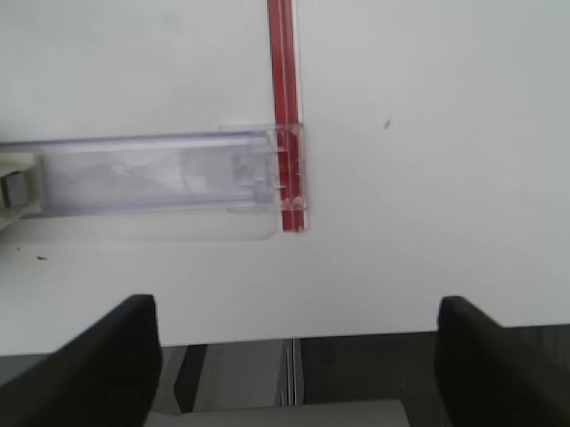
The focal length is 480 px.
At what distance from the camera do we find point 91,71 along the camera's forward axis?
8.03 inches

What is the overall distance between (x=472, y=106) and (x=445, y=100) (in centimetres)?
1.3

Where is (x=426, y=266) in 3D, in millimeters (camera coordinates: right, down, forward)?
(69, 26, 232)

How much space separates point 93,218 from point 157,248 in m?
0.032

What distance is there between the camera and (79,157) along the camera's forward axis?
215 millimetres

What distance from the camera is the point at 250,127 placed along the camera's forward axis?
211mm

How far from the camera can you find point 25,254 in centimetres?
22.9

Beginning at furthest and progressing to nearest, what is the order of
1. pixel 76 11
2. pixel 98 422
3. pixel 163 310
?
pixel 163 310, pixel 76 11, pixel 98 422

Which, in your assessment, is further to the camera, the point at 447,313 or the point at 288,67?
the point at 288,67

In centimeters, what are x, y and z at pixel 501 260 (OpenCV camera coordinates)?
(10.5, 2.3, 23.1)

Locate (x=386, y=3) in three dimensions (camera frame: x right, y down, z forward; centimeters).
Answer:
(4.2, -8.7, 19.6)

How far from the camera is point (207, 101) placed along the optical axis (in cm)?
20.7

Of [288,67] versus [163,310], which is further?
[163,310]

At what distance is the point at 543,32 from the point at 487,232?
0.297ft

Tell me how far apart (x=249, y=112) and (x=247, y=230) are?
0.055m

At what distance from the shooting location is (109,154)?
0.704 ft

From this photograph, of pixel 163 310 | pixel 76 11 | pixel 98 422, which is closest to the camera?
pixel 98 422

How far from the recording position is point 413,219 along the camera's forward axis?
0.736ft

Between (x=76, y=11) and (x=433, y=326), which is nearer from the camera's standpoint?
(x=76, y=11)

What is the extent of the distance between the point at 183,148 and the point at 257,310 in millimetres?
87

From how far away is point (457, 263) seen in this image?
0.758 feet

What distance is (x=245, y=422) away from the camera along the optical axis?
24.2cm

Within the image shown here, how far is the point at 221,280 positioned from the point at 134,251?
4.3 centimetres
